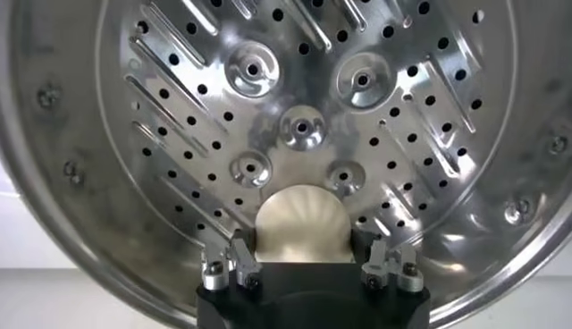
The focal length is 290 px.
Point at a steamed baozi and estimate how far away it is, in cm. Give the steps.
Location: (300, 223)
Edges: (255, 223), (350, 223)
Size in pixels = 350 - 255 = 95 px
Actual size ~ 7.6 cm
Depth = focal length * actual size / size in pixels = 290 * 7.6 / 95 = 23.2 cm
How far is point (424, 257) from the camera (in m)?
0.23
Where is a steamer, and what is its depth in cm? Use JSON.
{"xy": [116, 116], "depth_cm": 20.7}
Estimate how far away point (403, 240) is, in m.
0.25
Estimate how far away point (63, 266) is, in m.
0.47
